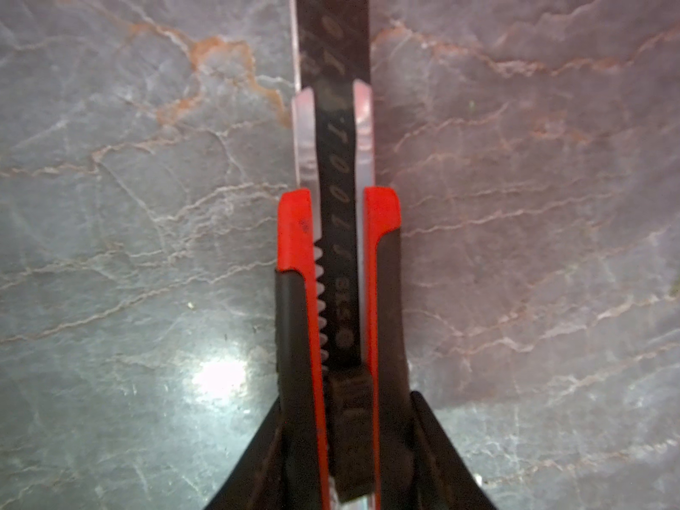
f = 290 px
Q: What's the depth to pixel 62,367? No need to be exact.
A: Pixel 62,367 sits about 9cm away.
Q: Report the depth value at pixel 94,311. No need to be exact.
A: Roughly 9cm from the viewpoint.
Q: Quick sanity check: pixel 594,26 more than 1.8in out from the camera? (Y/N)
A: Y.
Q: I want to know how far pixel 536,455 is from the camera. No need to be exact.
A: 11cm from the camera.
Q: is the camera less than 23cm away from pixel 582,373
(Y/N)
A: Y.
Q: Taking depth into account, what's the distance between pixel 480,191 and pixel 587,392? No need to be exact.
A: Close to 8cm.
